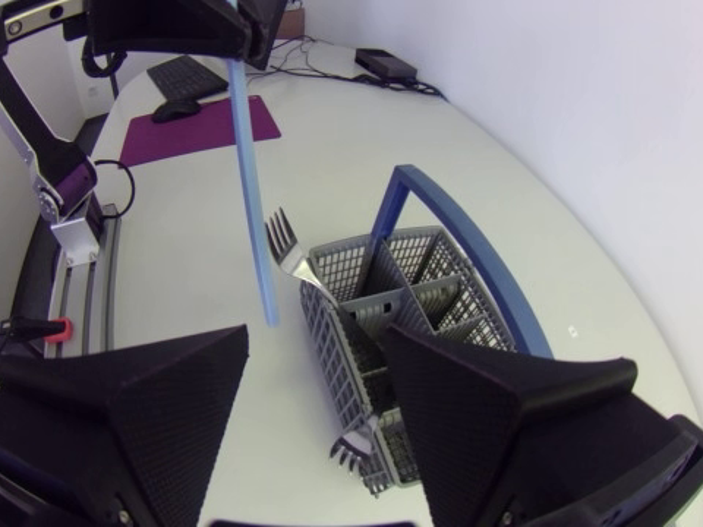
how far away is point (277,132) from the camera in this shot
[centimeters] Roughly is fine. 65cm
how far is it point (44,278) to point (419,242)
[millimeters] 1667mm
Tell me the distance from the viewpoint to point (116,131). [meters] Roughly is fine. 0.62m
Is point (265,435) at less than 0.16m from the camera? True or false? false
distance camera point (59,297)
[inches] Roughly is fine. 12in
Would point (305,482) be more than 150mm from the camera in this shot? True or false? true
